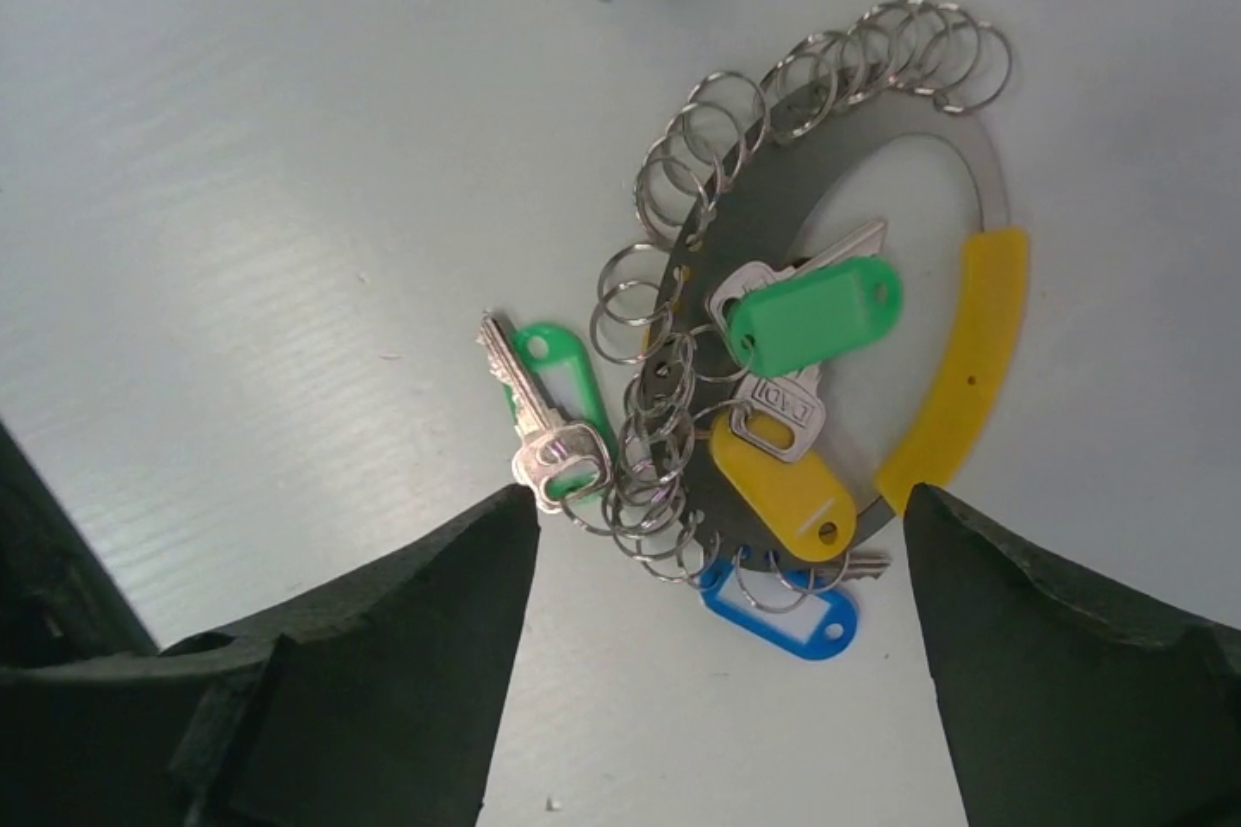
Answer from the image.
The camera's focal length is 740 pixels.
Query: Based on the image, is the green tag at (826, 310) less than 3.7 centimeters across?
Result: Yep
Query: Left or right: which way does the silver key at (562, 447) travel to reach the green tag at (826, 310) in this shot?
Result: right
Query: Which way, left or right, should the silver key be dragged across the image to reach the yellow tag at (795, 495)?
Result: right
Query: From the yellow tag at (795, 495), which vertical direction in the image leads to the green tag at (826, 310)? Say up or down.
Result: up
